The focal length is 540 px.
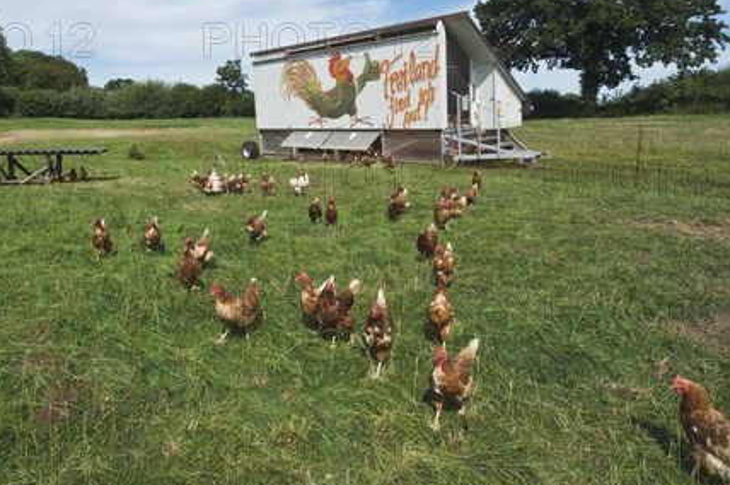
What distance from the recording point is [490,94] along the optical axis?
1906 cm

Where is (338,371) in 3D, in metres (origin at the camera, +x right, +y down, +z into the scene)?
(-0.19, 0.91, 3.86)

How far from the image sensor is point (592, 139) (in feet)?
80.6

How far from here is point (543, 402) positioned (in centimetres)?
345

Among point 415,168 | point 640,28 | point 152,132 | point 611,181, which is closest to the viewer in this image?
point 611,181

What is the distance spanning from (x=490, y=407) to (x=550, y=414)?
1.18ft

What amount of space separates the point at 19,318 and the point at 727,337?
5.83m

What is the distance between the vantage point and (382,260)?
6.41 m

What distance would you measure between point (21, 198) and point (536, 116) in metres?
47.3

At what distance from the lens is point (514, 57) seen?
166ft

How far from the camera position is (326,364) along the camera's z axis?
394cm

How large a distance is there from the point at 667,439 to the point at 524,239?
4490 millimetres

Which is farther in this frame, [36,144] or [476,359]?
[36,144]

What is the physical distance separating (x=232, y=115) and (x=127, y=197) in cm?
5472

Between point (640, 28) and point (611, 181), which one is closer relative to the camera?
point (611, 181)

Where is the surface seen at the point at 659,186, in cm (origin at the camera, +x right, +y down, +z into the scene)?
(657, -124, 1190)

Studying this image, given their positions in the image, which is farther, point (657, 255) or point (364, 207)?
point (364, 207)

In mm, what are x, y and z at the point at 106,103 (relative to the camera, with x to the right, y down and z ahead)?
(-28669, -15458, 59334)

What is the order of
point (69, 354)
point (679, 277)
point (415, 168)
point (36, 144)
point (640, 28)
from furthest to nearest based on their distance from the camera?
point (640, 28), point (36, 144), point (415, 168), point (679, 277), point (69, 354)

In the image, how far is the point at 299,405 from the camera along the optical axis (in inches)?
135

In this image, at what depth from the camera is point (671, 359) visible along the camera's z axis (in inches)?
158

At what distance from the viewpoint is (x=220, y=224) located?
27.3ft

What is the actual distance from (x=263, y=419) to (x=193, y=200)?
339 inches
